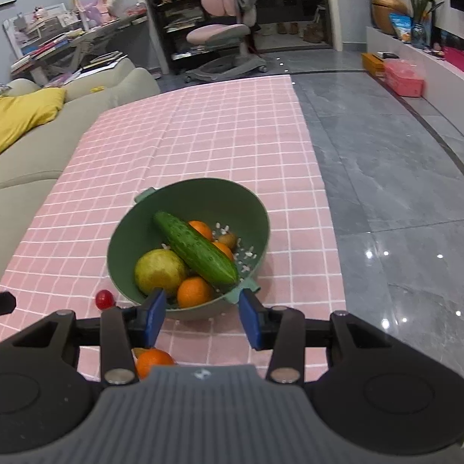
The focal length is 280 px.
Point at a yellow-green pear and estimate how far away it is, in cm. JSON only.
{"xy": [160, 270], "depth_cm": 32.3}
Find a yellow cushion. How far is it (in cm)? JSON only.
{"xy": [19, 119], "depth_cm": 103.2}
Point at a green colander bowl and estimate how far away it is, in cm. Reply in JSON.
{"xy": [132, 238], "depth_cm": 37.1}
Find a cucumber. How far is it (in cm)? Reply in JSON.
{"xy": [196, 251], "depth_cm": 31.3}
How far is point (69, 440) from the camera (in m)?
0.034
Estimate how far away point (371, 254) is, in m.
0.753
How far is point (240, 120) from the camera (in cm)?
63.5
